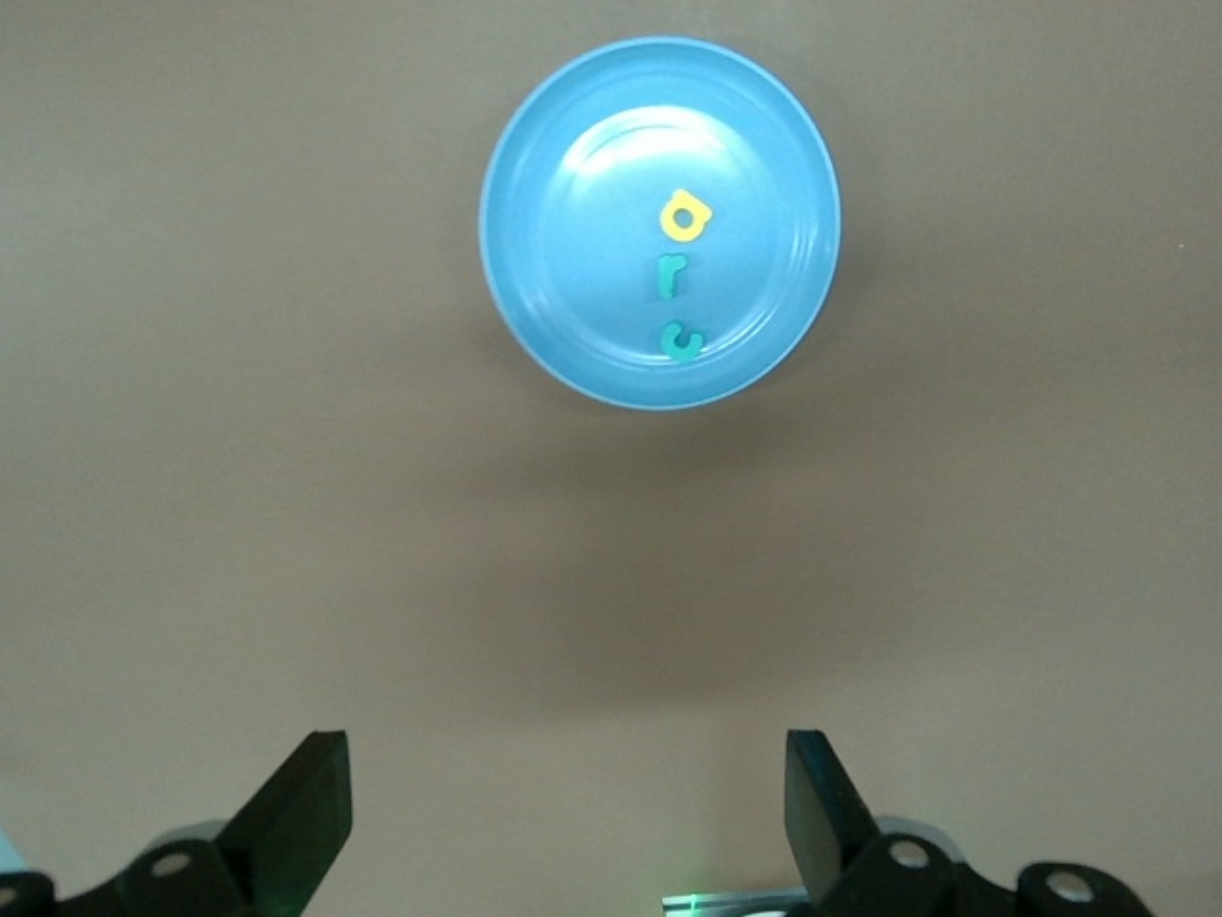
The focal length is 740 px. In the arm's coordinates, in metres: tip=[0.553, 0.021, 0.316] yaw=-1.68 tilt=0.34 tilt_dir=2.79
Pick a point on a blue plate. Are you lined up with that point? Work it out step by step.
Blue plate: pixel (575, 230)
Going straight down, the gripper lands at: (641, 357)
Error right in the picture ≈ -0.038 m
Error up in the picture ≈ 0.074 m
Picture right, in the arm's axes = (cos(yaw), sin(yaw)) = (cos(-1.68), sin(-1.68)) = (-0.109, -0.994)
Picture up, in the arm's axes = (-sin(yaw), cos(yaw)) = (0.994, -0.109)
Move = error right × picture right + error up × picture up = -0.038 × (-0.109, -0.994) + 0.074 × (0.994, -0.109) = (0.078, 0.030) m
Target = tip + move = (0.553, 0.021) + (0.078, 0.030) = (0.631, 0.051) m
Distance to move = √(0.078² + 0.030²) = 0.084 m
Lined up (within 0.02 m)? 0.084 ≥ 0.02, so no
